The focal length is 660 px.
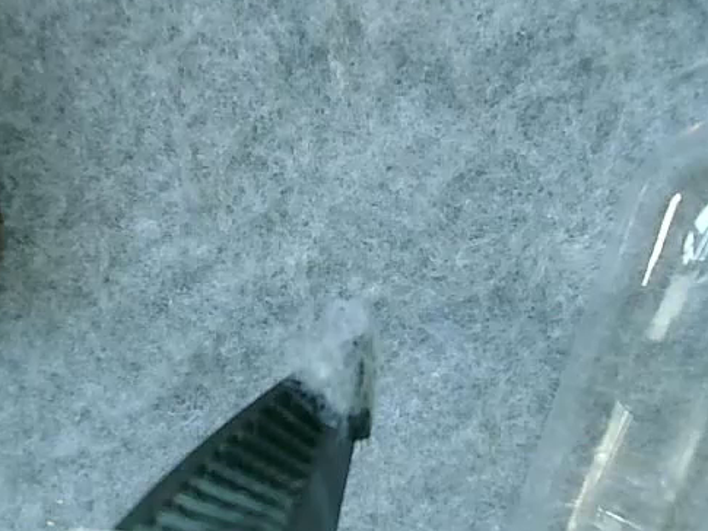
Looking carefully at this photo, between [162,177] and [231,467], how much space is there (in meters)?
0.081

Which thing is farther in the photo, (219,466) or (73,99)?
(73,99)

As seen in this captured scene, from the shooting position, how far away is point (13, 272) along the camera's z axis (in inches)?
6.67

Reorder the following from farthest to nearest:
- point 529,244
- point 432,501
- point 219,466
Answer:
point 432,501 → point 529,244 → point 219,466

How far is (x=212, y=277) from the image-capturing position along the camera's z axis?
159 mm

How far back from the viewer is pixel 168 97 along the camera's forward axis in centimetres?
14.8

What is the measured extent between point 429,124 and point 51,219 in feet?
0.306

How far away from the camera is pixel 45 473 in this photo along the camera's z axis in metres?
0.187

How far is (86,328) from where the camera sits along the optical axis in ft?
0.559

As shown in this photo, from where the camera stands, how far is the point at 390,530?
6.70 inches

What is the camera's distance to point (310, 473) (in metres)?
0.096

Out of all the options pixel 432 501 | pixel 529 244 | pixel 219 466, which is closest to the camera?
pixel 219 466

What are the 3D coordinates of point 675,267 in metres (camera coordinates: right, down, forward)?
(0.068, 0.000, 0.135)

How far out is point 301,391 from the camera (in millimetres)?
111

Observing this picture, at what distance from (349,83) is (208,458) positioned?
8.1 centimetres

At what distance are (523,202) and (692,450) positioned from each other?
0.220 feet

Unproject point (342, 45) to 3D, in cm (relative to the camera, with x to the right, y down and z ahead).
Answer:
(-0.2, -4.6, 13.7)

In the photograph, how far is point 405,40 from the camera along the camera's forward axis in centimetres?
13.4

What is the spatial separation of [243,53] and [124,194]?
0.044m

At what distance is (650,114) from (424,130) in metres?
0.046

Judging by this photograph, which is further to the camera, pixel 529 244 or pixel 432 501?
pixel 432 501

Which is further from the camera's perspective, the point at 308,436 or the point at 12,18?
the point at 12,18

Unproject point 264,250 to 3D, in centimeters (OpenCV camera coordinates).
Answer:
(-2.1, -0.4, 15.4)
